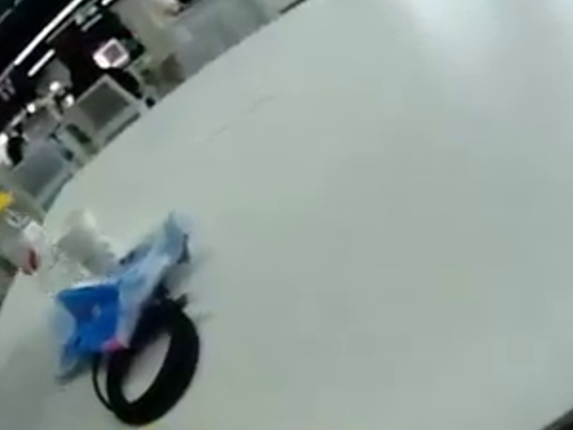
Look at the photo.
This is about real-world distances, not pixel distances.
Q: Measure the straight-line distance from pixel (73,153) to pixel (329,146). Answer in a sentence.
A: As the crow flies, pixel (73,153) to pixel (329,146) is 126.1 inches.
Q: What's the z-distance of pixel (73,153) from the camera? Answer in a sentence.
A: From the look of it, pixel (73,153) is 118.4 inches from the camera.
Q: In this picture, how far from the camera is pixel (499,182)? Answer in a sentence.
A: From where the picture was taken, pixel (499,182) is about 9.5 inches away.
Q: Where along the depth axis is pixel (37,130), counting from the camera? Answer in a sentence.
A: The distance from the camera to pixel (37,130) is 116.1 inches.
Q: what's the real distance pixel (37,130) to pixel (251,323)
Answer in a sentence.
A: distance from pixel (37,130) to pixel (251,323) is roughly 137.5 inches
Q: Which is closer: pixel (251,323), pixel (329,146)? Answer in a sentence.
A: Between pixel (251,323) and pixel (329,146), the one that comes first in depth is pixel (251,323).
Q: Check the photo: how much farther is pixel (119,39) than pixel (291,352)? Answer in a sentence.
A: The depth offset of pixel (119,39) relative to pixel (291,352) is 113.8 inches.
